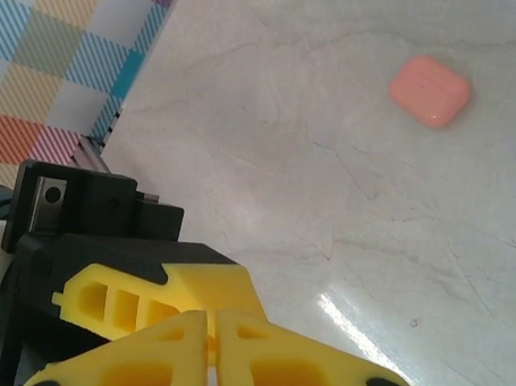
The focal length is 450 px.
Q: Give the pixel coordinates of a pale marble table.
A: column 323, row 29
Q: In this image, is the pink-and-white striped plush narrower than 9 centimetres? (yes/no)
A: Not in frame
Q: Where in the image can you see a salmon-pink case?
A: column 429, row 91
